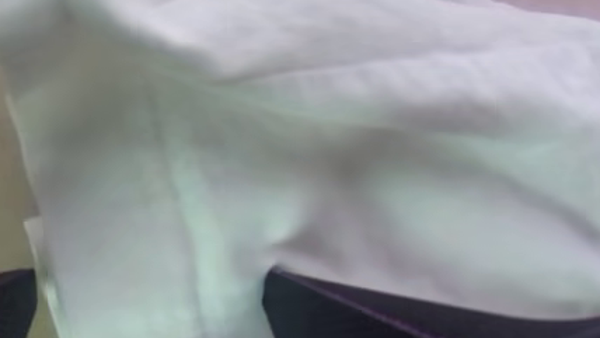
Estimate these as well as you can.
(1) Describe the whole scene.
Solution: A close, blurry view shows pale fabric with soft folds and a faint greenish tint covering most of the frame. Two dark gripper fingers reach in along the bottom edge, and a strip of tan surface shows at the left.
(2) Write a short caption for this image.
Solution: A pale, wrinkled piece of fabric fills the view above the dark gripper fingers.
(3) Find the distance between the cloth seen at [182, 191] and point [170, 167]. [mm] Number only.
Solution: 6
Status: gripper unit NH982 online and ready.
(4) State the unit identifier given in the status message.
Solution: NH982
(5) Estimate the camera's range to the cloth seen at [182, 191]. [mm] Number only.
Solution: 109
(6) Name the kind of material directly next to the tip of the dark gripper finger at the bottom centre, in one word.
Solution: Fabric
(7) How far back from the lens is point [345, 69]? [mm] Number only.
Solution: 121
